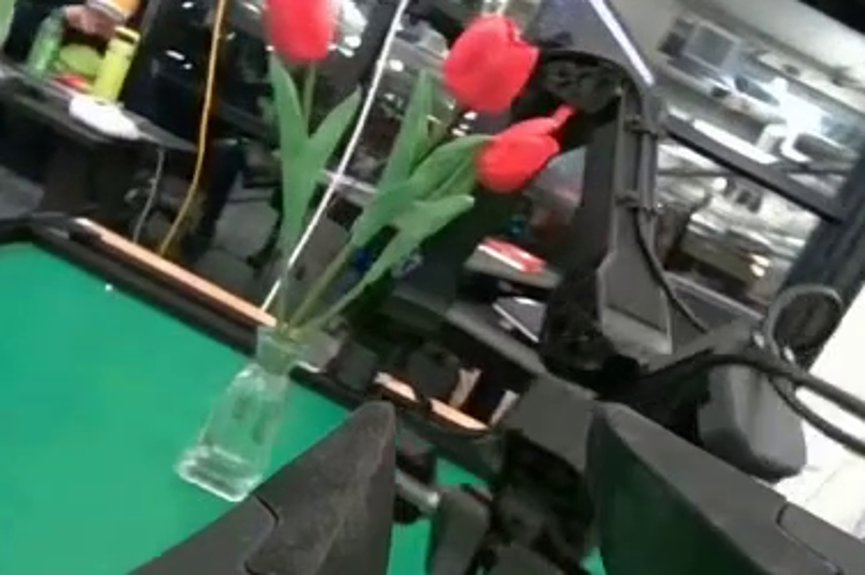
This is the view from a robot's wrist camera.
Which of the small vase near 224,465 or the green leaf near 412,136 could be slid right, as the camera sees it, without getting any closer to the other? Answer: the green leaf
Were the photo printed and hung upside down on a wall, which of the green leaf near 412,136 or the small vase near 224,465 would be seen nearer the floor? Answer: the green leaf
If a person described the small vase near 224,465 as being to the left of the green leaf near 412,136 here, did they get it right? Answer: yes
